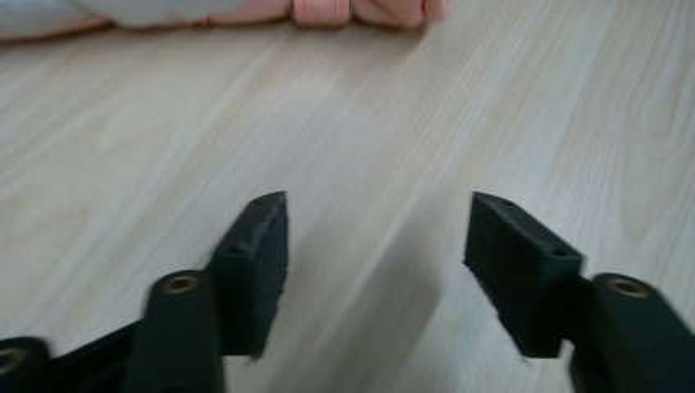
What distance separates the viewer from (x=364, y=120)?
140 millimetres

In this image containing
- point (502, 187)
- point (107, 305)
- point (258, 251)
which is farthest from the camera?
point (502, 187)

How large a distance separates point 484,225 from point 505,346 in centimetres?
5.0

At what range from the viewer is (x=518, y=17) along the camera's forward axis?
0.551 ft

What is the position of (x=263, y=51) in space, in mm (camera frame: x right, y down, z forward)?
(-35, -61, 149)

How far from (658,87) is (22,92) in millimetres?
263

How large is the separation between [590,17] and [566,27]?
16 millimetres

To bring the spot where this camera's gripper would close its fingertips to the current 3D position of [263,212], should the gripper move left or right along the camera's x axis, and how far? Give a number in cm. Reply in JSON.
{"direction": "left", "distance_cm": 3.0}

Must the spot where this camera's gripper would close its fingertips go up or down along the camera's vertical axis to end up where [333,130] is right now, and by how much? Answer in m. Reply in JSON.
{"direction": "up", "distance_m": 0.032}

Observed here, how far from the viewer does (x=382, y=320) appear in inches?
4.47

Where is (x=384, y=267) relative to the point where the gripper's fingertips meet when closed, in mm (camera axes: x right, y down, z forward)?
(2, 18, 7)

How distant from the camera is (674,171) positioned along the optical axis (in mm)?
142

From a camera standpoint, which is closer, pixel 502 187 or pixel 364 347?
pixel 364 347

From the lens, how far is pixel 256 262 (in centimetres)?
6.9

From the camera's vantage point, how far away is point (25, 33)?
14.0cm

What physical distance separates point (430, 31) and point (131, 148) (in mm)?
133

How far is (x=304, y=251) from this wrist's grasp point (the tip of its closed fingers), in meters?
0.03

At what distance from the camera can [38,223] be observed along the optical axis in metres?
0.12

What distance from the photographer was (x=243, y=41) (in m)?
0.15

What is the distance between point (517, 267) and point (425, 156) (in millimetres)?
68

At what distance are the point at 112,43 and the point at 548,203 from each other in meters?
0.18

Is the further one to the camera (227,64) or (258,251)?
(227,64)

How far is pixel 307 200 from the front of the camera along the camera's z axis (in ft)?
0.41

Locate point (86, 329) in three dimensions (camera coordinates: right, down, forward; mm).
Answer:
(-78, 41, 106)

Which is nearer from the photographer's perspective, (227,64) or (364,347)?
(364,347)

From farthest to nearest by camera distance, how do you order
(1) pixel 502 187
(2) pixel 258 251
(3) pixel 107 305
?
(1) pixel 502 187
(3) pixel 107 305
(2) pixel 258 251

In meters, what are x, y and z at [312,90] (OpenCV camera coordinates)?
(-0.014, -0.042, 0.143)
